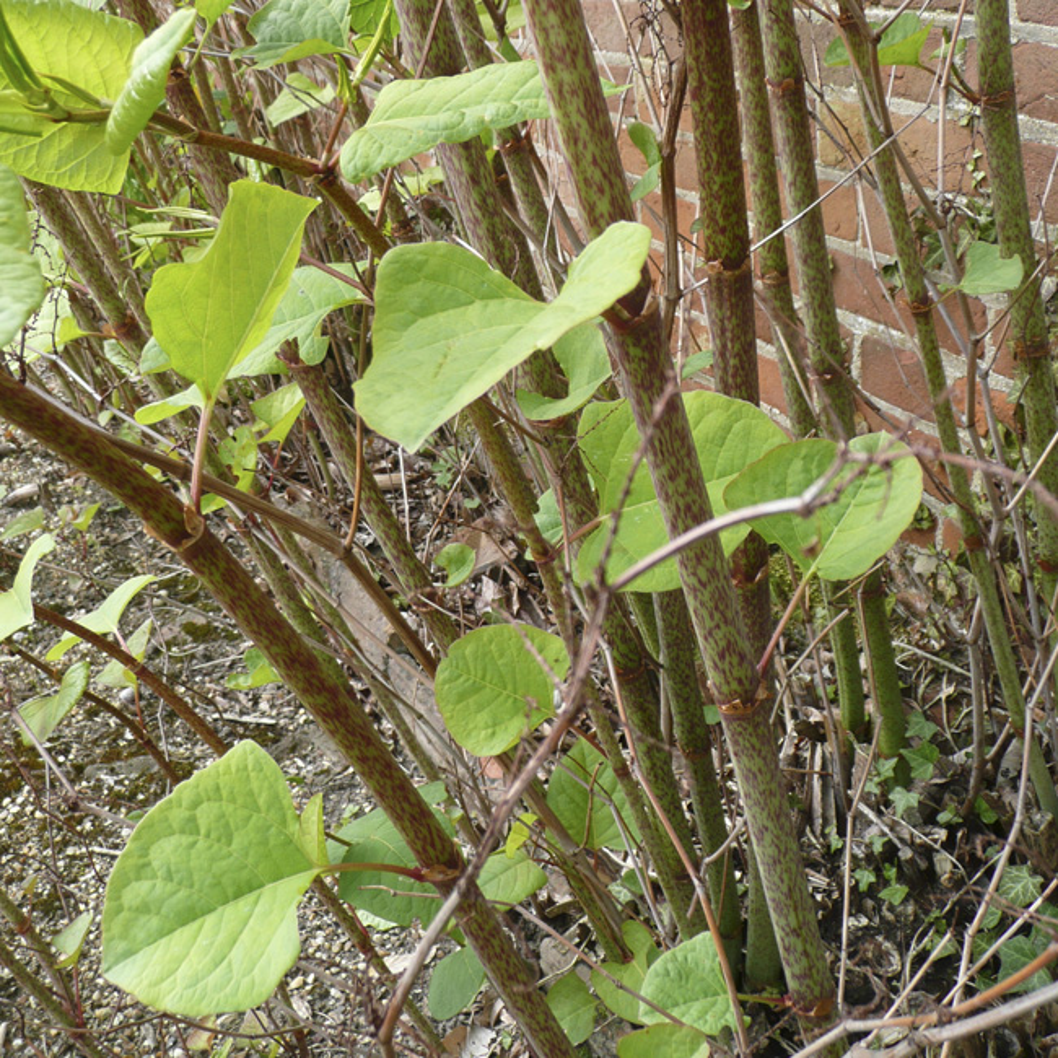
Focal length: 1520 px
[INFO] farther object (the green bamboo-like stem seen at 697,760 | the large green leaf seen at 472,324): The green bamboo-like stem.
[INFO] closer to camera (the surface at 380,389 vs the surface at 87,731): The surface at 380,389.
[INFO] farther from viewpoint the surface at 54,145 vs the surface at 907,612: The surface at 907,612.
[INFO] depth to the brick seen at 896,376: 1.45 metres.
[INFO] Euclidean the green bamboo-like stem seen at 697,760–the brick seen at 896,376: 0.58 metres.
